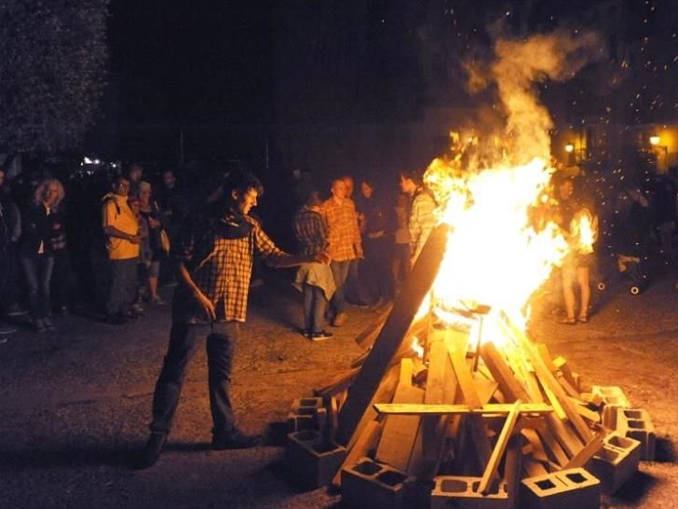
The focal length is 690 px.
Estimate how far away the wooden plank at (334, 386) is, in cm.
565.6
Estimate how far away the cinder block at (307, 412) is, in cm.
518.8
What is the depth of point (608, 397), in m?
5.723
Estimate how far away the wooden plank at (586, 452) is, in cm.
455.5
